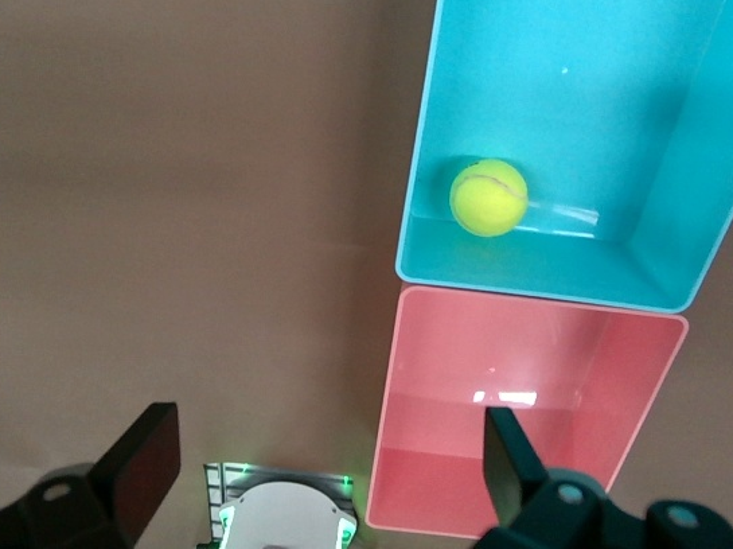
Left or right: where is the tennis ball relative to the jaws?
Answer: Right.
How far the fingers are from the blue bin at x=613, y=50? No need to be exact. Spell it out.
Answer: Thirty-nine centimetres.
Approach-axis distance from fingertips to the tennis ball, please. No need to be exact. Spell it out.
Answer: Twenty-seven centimetres.
